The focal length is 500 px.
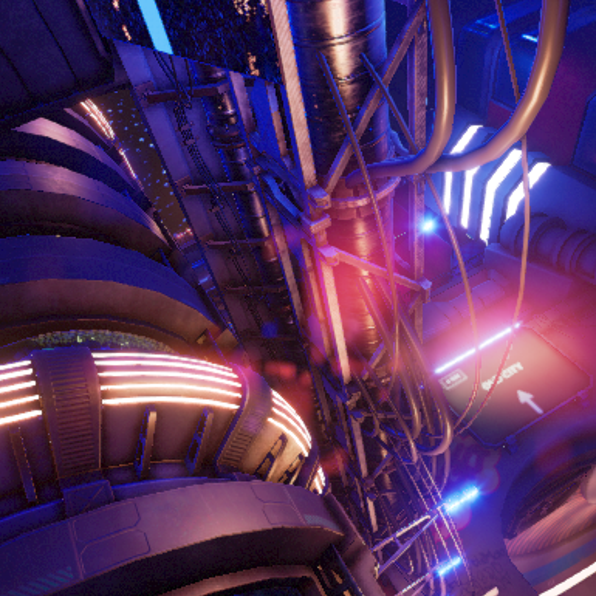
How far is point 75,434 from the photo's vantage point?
5087mm

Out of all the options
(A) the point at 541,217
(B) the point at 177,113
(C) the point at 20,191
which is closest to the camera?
(C) the point at 20,191

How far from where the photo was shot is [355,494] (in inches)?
710

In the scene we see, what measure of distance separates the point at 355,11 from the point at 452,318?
100 feet

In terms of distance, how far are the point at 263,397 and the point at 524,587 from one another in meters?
21.5

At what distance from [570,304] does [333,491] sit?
66.1 ft

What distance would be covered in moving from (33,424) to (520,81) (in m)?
41.9

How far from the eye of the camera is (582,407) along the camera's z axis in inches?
1042

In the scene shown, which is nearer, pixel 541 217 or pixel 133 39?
pixel 133 39

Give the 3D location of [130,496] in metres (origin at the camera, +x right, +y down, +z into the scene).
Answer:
(-1.78, 2.13, 5.07)

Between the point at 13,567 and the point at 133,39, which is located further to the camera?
the point at 133,39

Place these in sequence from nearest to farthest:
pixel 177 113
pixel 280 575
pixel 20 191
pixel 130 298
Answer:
1. pixel 280 575
2. pixel 130 298
3. pixel 20 191
4. pixel 177 113

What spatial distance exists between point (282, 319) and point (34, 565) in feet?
33.8

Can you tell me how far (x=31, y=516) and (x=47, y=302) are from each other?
12.3 feet

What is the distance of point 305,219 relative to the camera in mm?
7973

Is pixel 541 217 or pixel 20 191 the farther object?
pixel 541 217

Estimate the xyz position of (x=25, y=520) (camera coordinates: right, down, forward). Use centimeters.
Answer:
(-263, 217, 460)

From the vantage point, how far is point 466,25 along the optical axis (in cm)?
4217

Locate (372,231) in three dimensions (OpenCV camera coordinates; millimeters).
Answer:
(1300, -1086, 8818)

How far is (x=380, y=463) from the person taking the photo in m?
14.2

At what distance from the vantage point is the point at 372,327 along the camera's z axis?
1047 centimetres

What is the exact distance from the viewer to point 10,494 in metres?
4.98

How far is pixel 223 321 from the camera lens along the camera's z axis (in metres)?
9.75
